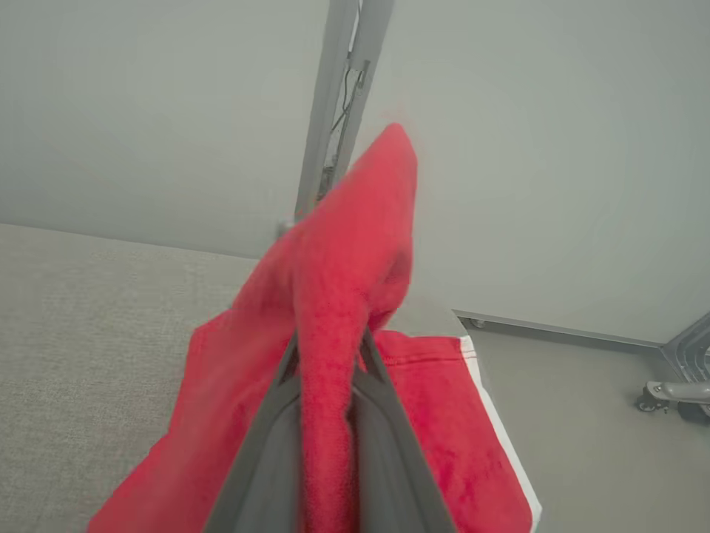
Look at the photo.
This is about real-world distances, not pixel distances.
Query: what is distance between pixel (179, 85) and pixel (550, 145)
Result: 50.4 cm
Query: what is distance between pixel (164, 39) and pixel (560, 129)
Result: 51.7 cm
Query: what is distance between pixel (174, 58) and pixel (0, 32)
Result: 20.0 cm
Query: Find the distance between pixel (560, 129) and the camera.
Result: 53.3 cm
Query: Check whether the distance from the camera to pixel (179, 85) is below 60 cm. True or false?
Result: True
